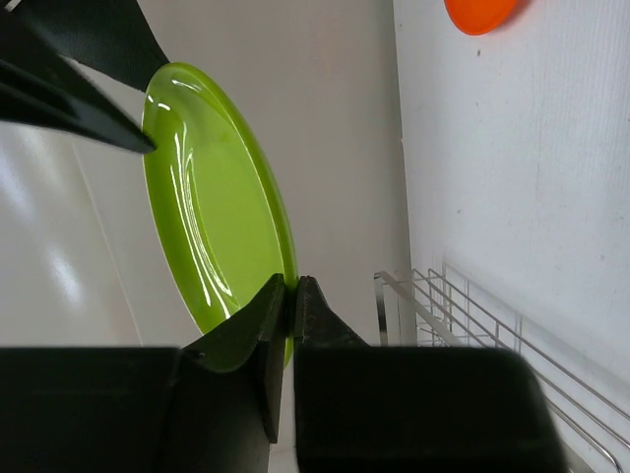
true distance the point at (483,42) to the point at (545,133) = 0.132 meters
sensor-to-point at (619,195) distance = 0.307 meters
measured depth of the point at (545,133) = 0.367 meters
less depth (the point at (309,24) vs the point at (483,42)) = the point at (483,42)
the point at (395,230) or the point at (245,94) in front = the point at (245,94)
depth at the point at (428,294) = 0.703 meters
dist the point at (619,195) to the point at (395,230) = 0.446 meters
